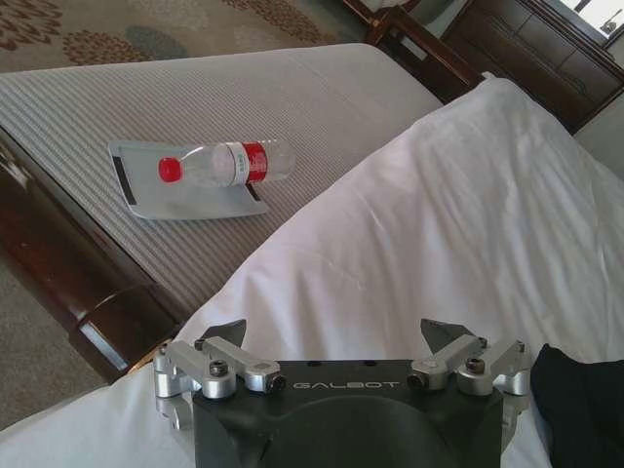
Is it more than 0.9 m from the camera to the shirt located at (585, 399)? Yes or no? No
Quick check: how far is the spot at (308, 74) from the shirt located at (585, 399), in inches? ~35.9 in
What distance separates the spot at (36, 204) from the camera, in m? It's about 0.280 m away.
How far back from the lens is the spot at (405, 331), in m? About 0.308 m from the camera.
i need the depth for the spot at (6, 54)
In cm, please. Around 116.8 cm.
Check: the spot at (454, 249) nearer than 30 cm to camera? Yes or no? No
